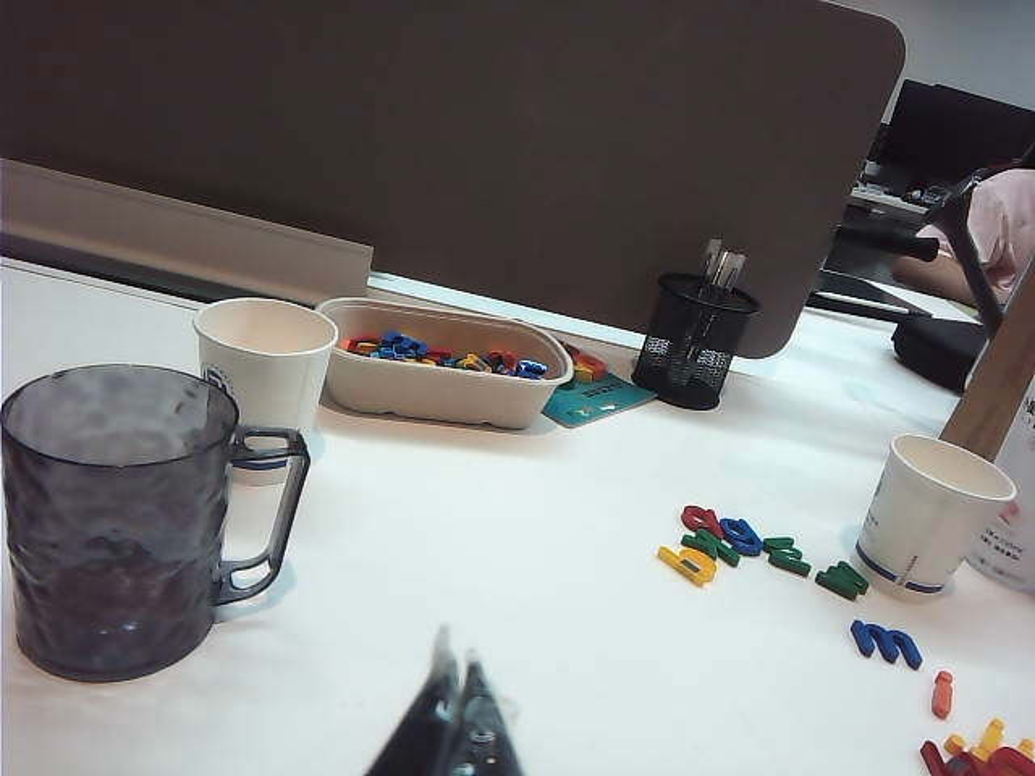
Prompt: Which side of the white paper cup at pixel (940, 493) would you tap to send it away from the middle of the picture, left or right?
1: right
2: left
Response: 2

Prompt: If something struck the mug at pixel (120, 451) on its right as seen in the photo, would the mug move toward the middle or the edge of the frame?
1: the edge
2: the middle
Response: 1

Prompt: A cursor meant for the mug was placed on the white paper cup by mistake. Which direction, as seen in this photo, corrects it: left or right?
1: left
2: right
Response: 1

